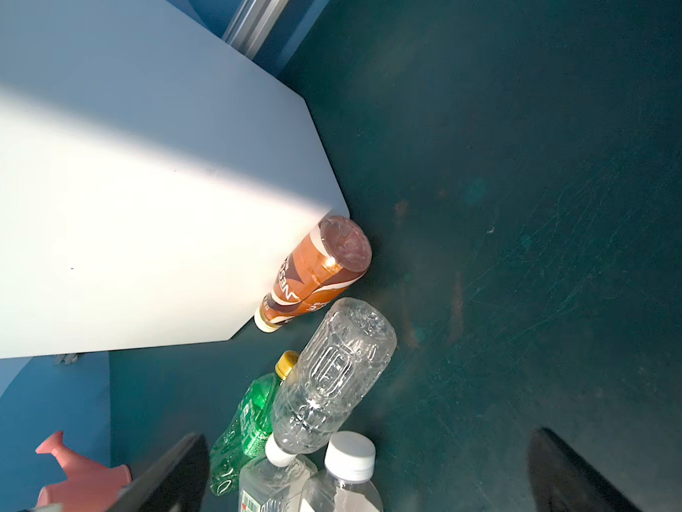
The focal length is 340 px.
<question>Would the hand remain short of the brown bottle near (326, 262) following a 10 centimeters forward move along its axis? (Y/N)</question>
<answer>Y</answer>
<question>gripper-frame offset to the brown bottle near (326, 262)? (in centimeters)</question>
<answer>2.2 to the left / 3.8 down / 18.4 forward</answer>
